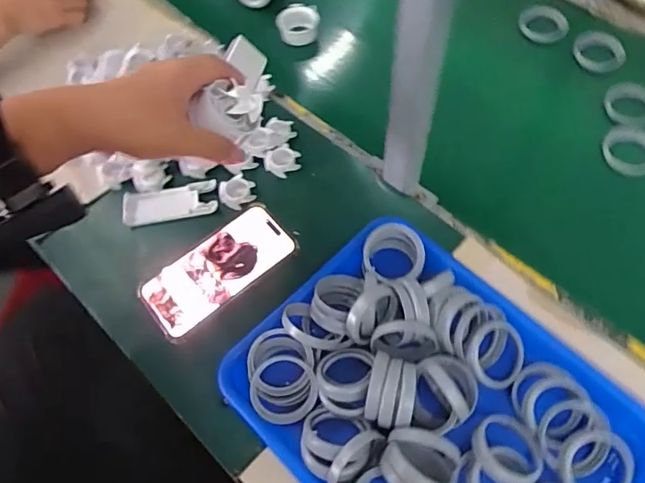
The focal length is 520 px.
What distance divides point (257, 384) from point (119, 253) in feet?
0.897

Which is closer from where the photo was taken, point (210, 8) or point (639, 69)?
point (639, 69)

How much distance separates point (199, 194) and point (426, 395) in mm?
339

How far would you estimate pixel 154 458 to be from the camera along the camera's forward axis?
57.1cm

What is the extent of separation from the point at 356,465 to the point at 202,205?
0.334 metres

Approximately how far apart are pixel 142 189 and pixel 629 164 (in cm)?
58.4

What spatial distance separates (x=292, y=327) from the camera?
47.1cm

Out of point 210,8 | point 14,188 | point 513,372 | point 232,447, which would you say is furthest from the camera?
point 210,8

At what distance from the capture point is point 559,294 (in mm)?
536

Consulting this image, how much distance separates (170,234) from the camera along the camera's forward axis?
25.33 inches

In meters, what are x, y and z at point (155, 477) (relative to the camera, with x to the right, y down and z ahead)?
(-0.181, 0.255, 0.562)

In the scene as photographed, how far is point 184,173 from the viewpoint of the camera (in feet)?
2.073

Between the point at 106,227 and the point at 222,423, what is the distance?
27.3 centimetres

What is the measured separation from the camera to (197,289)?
21.63 inches

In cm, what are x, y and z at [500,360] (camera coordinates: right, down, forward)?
(16.7, 11.1, 48.7)

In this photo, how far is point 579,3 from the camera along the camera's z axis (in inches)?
30.42

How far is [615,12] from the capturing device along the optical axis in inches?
29.92

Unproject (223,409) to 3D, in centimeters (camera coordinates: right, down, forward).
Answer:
(-11.1, 18.9, 58.4)

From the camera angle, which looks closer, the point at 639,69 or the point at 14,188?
the point at 14,188

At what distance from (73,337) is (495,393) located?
467 millimetres

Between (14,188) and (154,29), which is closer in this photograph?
(14,188)

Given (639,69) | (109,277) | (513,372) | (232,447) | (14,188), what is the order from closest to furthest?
(14,188), (513,372), (232,447), (109,277), (639,69)

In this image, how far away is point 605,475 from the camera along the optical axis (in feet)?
1.438
